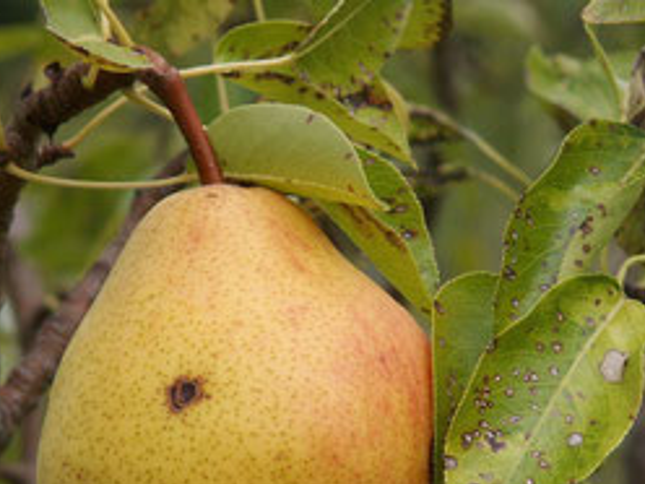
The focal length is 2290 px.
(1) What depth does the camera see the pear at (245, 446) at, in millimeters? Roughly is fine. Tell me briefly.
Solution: The scene depth at the pear at (245, 446) is 386 mm.
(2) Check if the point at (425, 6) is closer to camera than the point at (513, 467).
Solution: nope
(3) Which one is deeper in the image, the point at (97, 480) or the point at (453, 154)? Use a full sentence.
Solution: Between the point at (453, 154) and the point at (97, 480), the object deeper in the scene is the point at (453, 154).
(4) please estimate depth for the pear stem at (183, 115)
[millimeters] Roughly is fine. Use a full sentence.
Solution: From the viewpoint of this photo, the pear stem at (183, 115) is 416 mm away.
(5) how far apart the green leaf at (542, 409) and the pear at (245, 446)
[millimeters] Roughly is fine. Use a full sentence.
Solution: A string stretched from the green leaf at (542, 409) to the pear at (245, 446) would measure 52 mm.
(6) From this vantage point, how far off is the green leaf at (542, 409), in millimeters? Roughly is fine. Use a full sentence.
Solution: The distance between the lens and the green leaf at (542, 409) is 395 mm.
